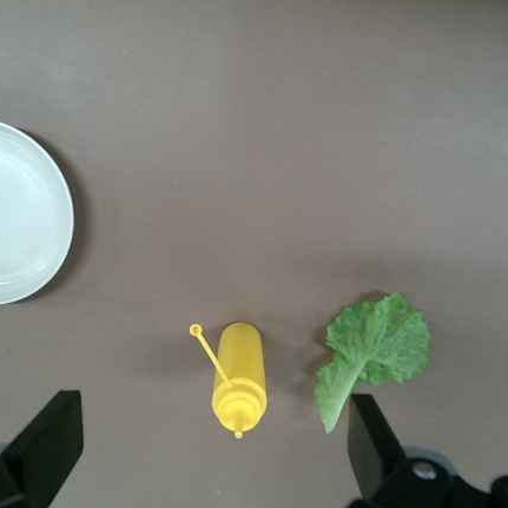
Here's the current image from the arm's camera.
### To crop the yellow squeeze bottle near (x=239, y=391) out of this picture while leaving the leaf in, which edge, right or left, should the crop come from?
Left

### Going left to right through the image, is the yellow squeeze bottle near (x=239, y=391) the first of the leaf and the yellow squeeze bottle near (x=239, y=391) you would count?
Yes

